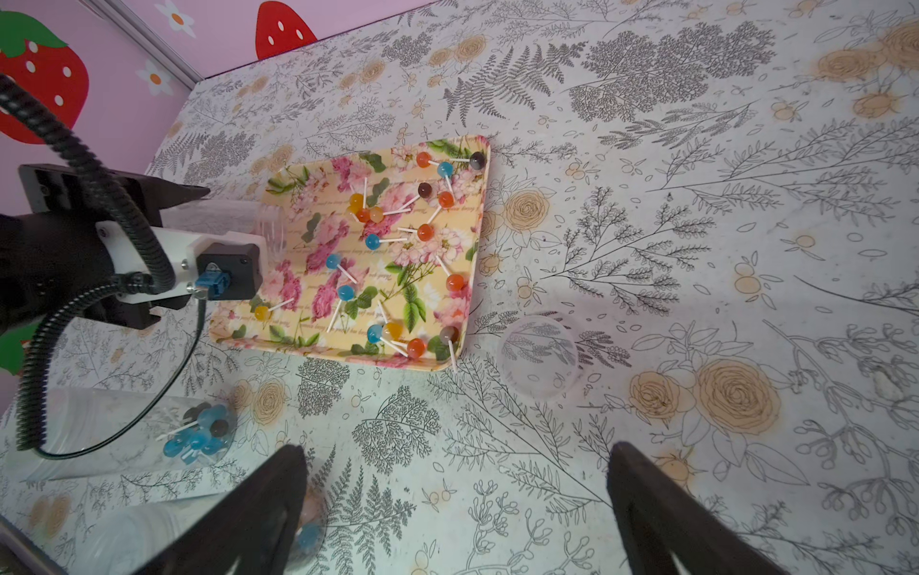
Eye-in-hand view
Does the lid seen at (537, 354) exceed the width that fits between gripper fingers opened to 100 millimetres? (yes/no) No
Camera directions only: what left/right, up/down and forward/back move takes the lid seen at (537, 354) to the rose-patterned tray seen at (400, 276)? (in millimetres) 111 millimetres left / 54 millimetres up / 66 millimetres forward
